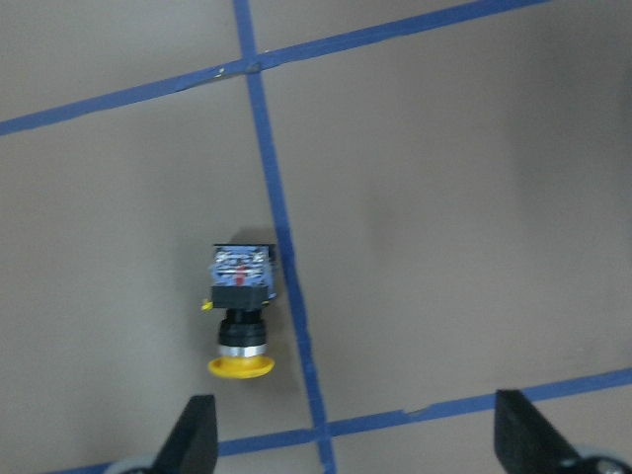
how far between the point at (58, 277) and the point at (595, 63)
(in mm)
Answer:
365 mm
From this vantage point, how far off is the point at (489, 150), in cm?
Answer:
27.9 cm
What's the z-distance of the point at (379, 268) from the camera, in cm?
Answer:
28.8 cm
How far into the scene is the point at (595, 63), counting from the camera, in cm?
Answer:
27.1 cm
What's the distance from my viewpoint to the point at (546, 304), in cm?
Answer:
28.1 cm
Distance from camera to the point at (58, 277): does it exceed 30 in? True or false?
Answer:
false
